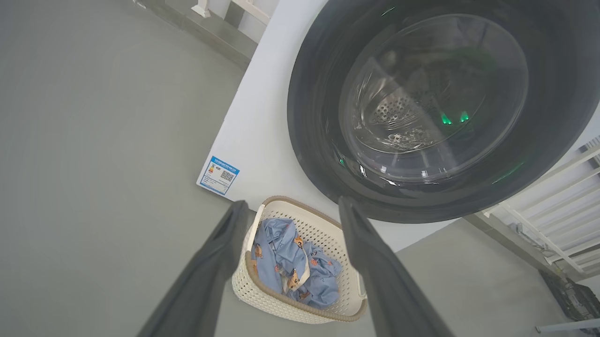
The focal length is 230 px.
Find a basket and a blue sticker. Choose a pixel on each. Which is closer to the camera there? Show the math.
Basket: at (319, 230), depth ~ 58.0 cm
Blue sticker: at (219, 176), depth ~ 52.1 cm
Depths: 52.1 < 58.0
Answer: blue sticker
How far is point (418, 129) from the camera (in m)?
0.462
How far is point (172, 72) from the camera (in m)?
0.799
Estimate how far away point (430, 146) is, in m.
0.476
